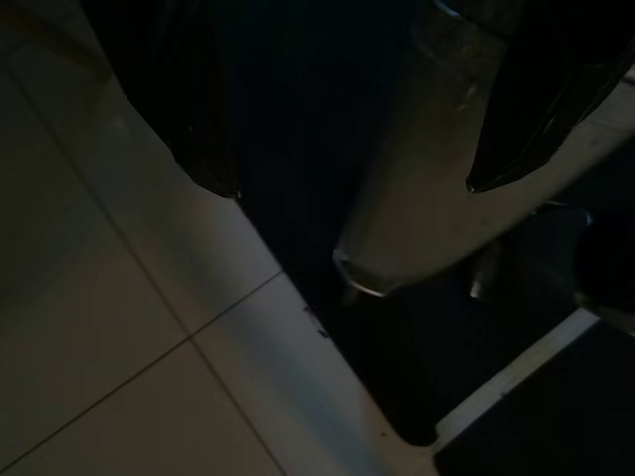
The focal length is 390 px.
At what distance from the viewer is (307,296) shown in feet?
2.062

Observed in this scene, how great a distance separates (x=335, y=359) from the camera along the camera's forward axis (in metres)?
0.611

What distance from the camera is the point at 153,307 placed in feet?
1.988

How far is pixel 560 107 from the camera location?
2.85 inches

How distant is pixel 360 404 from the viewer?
599 millimetres

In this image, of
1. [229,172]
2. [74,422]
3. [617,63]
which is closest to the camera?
[617,63]

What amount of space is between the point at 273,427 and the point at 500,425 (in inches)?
13.69

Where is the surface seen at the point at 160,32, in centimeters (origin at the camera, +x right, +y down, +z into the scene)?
(-2.5, -3.4, 6.3)

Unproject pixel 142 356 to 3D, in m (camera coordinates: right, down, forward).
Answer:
(-0.260, 0.173, 0.591)

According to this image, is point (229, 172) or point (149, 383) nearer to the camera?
point (229, 172)

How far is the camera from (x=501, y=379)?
0.614 metres

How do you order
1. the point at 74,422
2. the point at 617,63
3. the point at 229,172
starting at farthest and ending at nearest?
the point at 74,422, the point at 229,172, the point at 617,63

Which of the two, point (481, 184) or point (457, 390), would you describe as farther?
point (457, 390)

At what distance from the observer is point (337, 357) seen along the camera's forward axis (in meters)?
0.611

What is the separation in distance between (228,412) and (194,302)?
172 mm

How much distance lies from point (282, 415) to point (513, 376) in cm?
36.5

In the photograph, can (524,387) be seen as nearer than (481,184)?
No

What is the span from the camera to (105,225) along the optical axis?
2.153 ft

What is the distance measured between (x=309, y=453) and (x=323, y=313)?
20.4cm

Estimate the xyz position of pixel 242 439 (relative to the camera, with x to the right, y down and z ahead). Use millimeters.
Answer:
(-108, 293, 579)

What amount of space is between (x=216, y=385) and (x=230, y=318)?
10.1 centimetres

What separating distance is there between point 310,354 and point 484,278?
0.306 meters

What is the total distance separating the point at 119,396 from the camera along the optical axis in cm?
58.2
